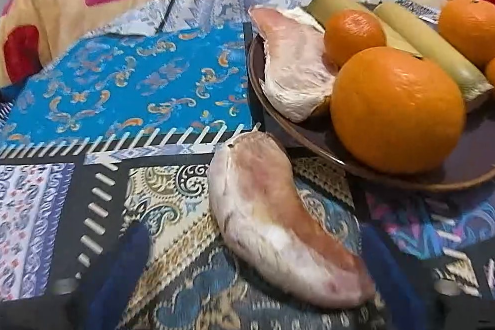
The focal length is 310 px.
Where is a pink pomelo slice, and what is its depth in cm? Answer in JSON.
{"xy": [279, 225], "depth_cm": 11.9}
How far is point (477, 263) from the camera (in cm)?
11.8
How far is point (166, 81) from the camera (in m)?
0.207
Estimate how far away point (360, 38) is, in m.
0.153
